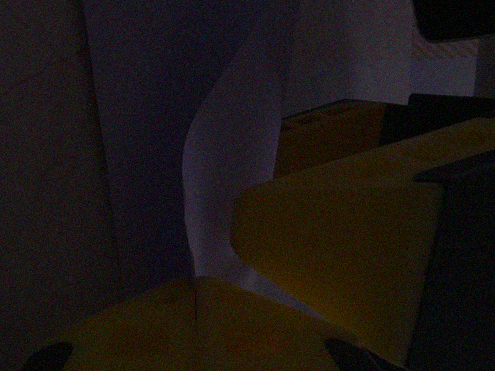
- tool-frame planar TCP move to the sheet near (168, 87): left: 0.6 cm, up: 4.5 cm
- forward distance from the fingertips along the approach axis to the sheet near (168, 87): 2.1 cm
